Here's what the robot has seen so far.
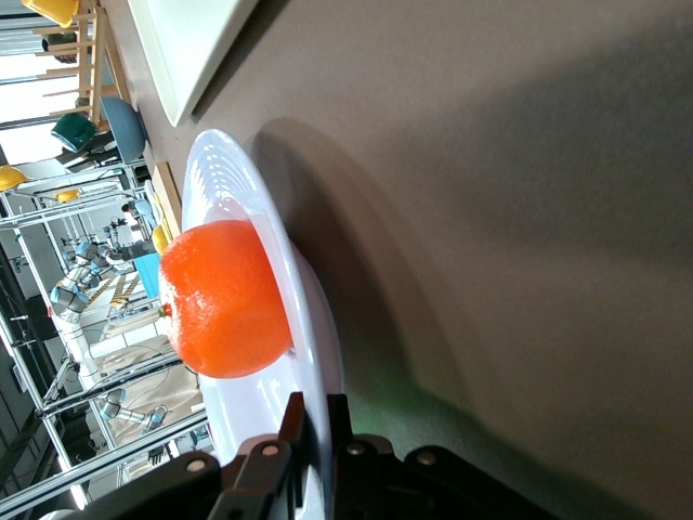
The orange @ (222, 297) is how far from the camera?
Around 160 mm

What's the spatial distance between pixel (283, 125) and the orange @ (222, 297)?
Around 73 mm

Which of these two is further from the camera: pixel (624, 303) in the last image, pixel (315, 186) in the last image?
Pixel (315, 186) in the last image

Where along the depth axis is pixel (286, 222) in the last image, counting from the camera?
Around 203 mm

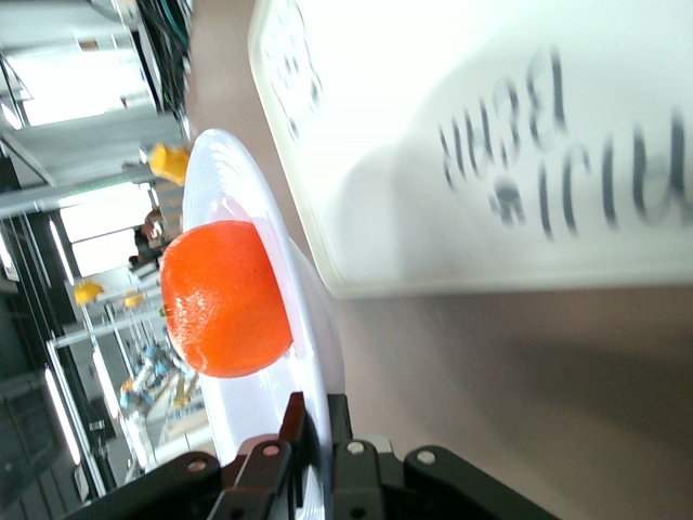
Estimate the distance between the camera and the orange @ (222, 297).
Around 163 mm

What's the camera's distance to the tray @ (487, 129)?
Around 190 mm

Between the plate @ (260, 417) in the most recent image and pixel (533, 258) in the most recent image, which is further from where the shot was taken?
The plate @ (260, 417) in the most recent image

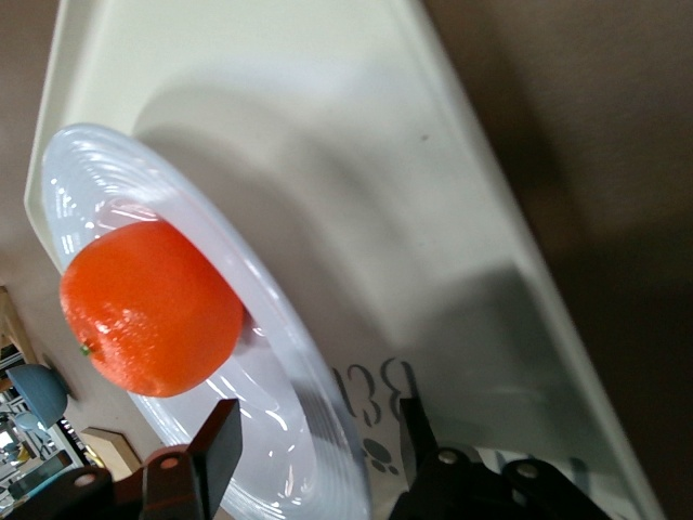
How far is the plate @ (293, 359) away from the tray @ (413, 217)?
Around 55 mm

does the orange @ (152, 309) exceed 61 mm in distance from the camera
Yep

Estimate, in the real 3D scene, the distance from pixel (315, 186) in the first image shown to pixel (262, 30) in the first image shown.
Around 63 mm

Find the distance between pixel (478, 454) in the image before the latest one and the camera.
Around 291 mm

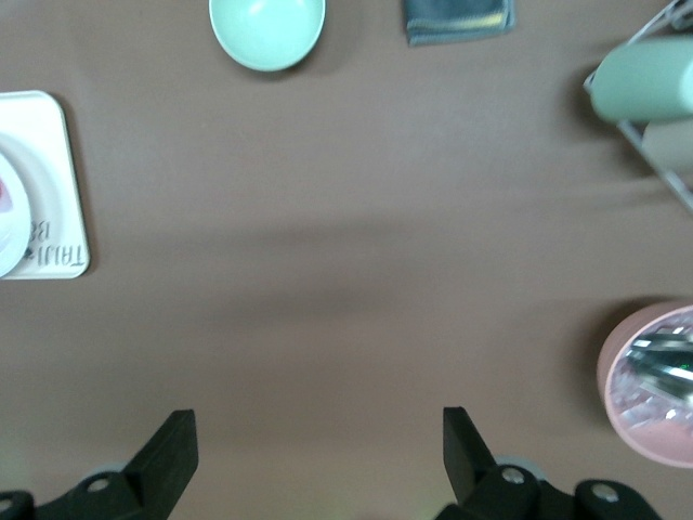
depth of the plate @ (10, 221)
Around 627 mm

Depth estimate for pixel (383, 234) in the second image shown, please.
Around 309 mm

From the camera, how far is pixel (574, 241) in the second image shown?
Around 168 mm

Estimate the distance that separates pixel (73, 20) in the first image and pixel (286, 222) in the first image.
Around 890 mm

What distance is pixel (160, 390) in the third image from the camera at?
Around 164 mm

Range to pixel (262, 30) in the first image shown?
Around 158 mm

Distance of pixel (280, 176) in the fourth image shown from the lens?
Around 564 mm

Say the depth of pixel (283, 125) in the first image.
Around 169 mm

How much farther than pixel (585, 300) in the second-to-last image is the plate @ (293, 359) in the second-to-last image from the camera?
Around 25 mm

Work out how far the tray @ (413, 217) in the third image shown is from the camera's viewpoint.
Around 117 mm

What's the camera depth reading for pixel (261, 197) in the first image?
Around 142 mm

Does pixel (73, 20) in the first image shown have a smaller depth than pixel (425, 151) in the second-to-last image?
Nope

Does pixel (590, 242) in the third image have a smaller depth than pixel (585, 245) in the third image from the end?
Yep

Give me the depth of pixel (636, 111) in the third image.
Around 80 mm

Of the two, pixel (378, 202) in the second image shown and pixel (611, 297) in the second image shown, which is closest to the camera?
Pixel (611, 297) in the second image shown

